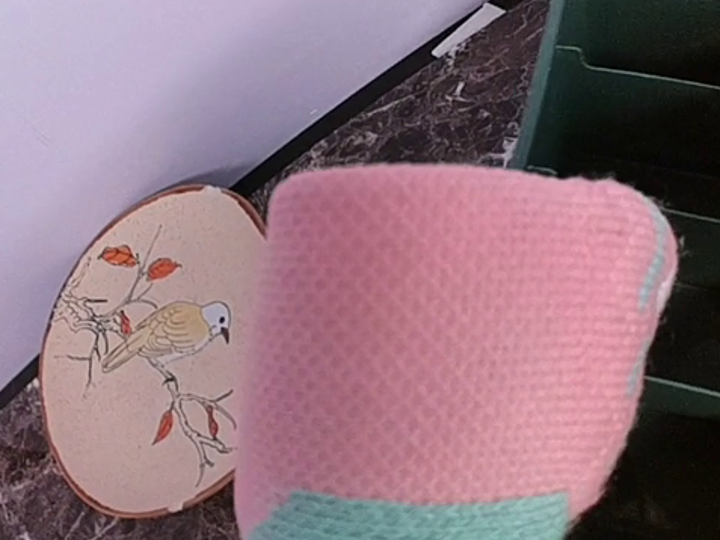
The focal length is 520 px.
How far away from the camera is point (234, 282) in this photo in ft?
0.943

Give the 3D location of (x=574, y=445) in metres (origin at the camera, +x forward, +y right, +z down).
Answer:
(0.052, 0.024, 0.020)

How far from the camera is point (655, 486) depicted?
0.170 meters

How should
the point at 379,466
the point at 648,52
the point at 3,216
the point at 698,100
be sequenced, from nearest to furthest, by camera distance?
the point at 379,466
the point at 698,100
the point at 648,52
the point at 3,216

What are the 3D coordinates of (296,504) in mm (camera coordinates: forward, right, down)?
(53, -7, 26)

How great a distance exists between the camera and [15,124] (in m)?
0.247

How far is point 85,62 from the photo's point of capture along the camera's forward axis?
245 millimetres

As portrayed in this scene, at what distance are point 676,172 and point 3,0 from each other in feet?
1.113

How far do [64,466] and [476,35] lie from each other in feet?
1.247

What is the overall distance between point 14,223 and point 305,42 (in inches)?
8.99

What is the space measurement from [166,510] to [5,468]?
0.210 m

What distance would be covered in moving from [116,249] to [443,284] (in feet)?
1.091

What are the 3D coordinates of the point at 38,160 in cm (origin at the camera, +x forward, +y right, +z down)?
(27.2, -19.9, -6.5)

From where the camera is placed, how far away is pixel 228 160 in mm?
345

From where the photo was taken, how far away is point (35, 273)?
0.330m

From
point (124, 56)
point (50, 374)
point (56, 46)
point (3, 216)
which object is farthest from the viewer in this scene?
point (50, 374)

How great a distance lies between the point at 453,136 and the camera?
0.282 m

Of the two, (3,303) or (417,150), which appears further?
(3,303)

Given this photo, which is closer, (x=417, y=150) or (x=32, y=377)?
(x=417, y=150)

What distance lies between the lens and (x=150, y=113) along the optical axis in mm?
290

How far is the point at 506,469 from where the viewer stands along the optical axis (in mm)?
49

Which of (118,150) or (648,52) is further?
(118,150)

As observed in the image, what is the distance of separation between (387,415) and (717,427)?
181mm
